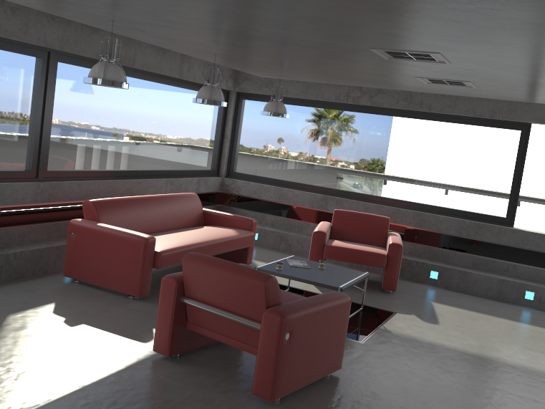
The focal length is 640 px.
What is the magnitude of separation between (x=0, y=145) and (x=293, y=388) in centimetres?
415

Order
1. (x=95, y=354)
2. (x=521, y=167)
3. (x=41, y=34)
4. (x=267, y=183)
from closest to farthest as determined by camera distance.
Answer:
(x=95, y=354)
(x=41, y=34)
(x=521, y=167)
(x=267, y=183)

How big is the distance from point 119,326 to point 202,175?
203 inches

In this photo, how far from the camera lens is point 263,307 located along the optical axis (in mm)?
4488

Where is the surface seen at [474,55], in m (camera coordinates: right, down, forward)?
(1.51, -1.12, 4.80)

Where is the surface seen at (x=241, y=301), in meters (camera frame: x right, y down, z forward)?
(-0.22, 0.70, 4.60)

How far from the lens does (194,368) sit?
16.1ft

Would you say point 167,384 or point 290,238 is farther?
point 290,238

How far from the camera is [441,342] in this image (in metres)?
6.50

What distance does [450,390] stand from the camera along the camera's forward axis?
523 cm

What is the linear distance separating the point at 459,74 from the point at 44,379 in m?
4.45

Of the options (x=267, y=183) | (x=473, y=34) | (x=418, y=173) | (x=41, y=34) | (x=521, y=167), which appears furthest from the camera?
(x=267, y=183)

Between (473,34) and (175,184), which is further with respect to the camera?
(175,184)

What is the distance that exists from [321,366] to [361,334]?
1571mm

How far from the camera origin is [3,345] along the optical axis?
15.7 ft

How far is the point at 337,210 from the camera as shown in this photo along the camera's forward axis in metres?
9.21

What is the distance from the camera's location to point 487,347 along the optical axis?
6557 millimetres

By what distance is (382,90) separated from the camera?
32.0 ft

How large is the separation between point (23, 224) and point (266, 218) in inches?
180

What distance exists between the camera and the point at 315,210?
10288 mm

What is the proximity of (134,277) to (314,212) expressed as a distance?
176 inches

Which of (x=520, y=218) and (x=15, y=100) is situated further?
(x=520, y=218)

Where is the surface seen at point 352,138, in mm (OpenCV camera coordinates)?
(1277, -1052, 10171)
